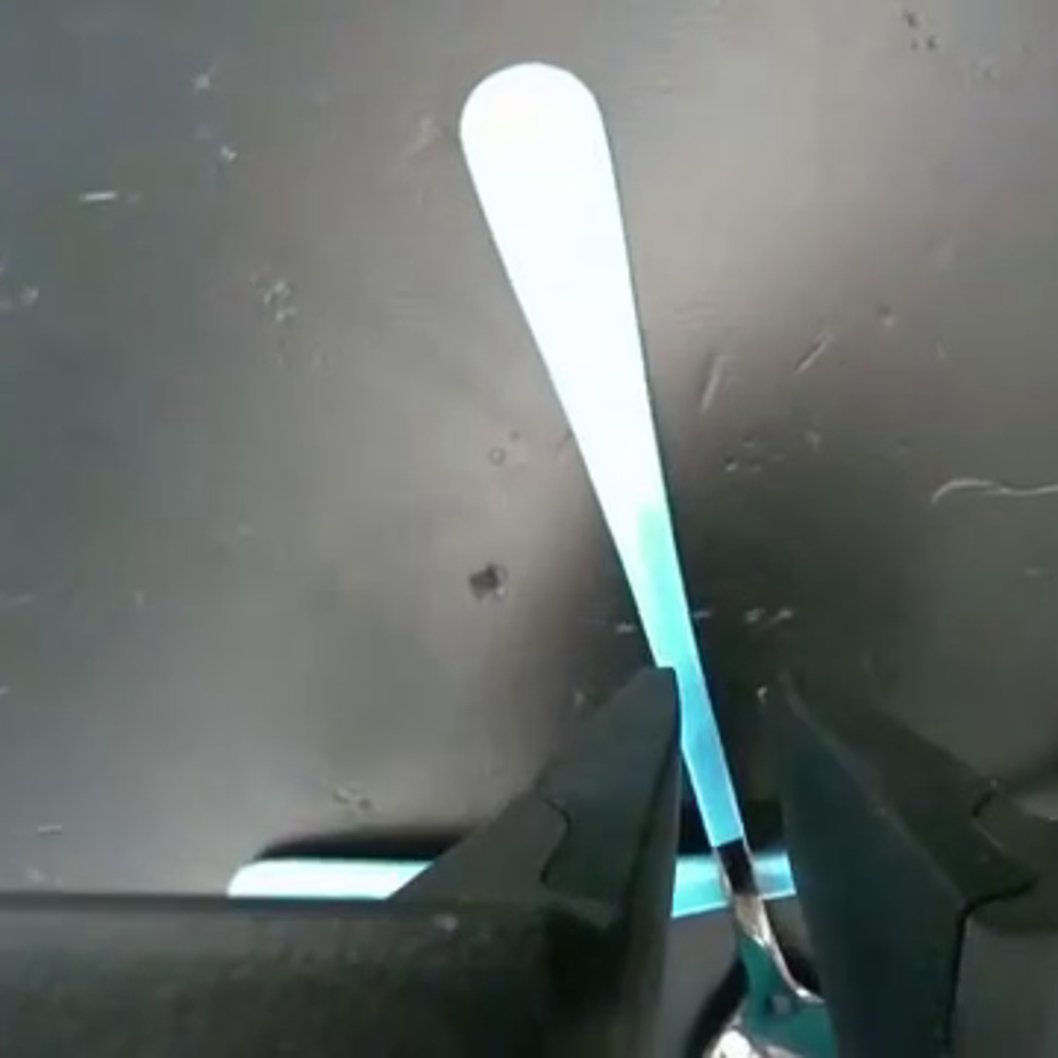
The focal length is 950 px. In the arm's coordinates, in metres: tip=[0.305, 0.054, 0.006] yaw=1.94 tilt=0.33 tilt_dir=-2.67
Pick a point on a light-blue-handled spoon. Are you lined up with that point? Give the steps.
Light-blue-handled spoon: pixel (539, 151)
Going straight down, the gripper lands at: (716, 679)
Error right in the image ≈ -0.023 m
Error up in the image ≈ 0.069 m
Image right, in the arm's axes = (cos(yaw), sin(yaw)) = (cos(1.94), sin(1.94)) = (-0.361, 0.933)
Image up, in the arm's axes = (-sin(yaw), cos(yaw)) = (-0.933, -0.361)
Move = error right × image right + error up × image up = -0.023 × (-0.361, 0.933) + 0.069 × (-0.933, -0.361) = (-0.056, -0.046) m
Target = tip + move = (0.305, 0.054) + (-0.056, -0.046) = (0.249, 0.008) m
Distance to move = √((-0.056)² + (-0.046)²) = 0.072 m
Lined up (within 0.02 m)? 0.072 ≥ 0.02, so no
